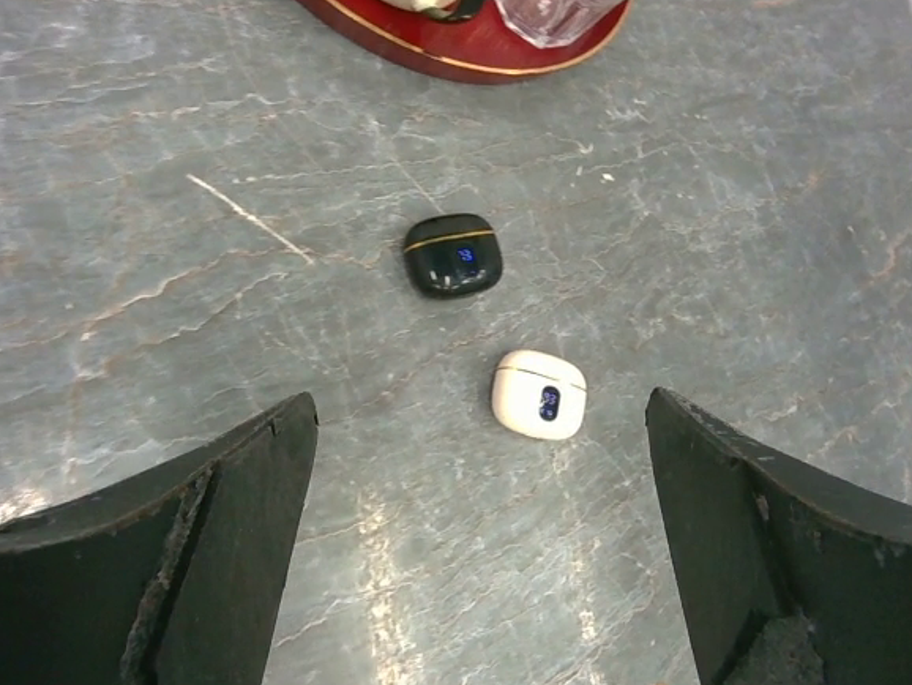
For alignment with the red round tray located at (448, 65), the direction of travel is left.
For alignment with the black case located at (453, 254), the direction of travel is left.
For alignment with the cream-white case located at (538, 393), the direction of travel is right.
